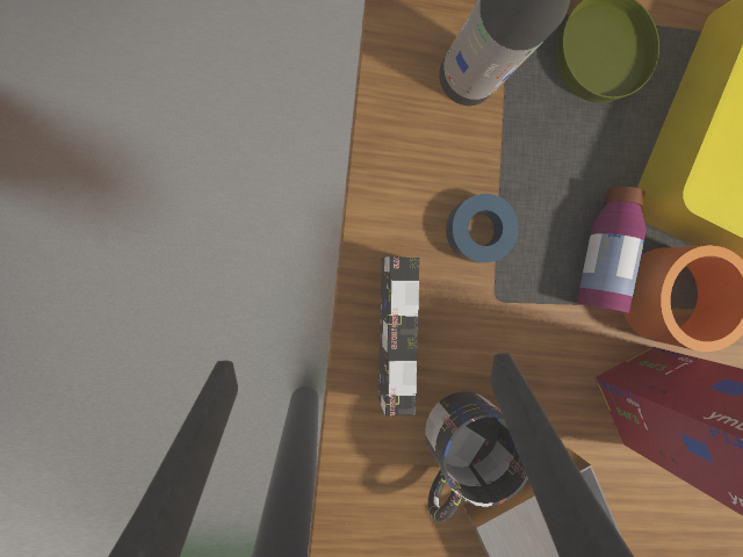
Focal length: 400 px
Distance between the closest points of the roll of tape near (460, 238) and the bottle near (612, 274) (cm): 7.2cm
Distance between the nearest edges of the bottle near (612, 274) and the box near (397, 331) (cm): 15.8cm
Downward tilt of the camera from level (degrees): 83 degrees
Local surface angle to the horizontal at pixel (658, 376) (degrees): 90 degrees
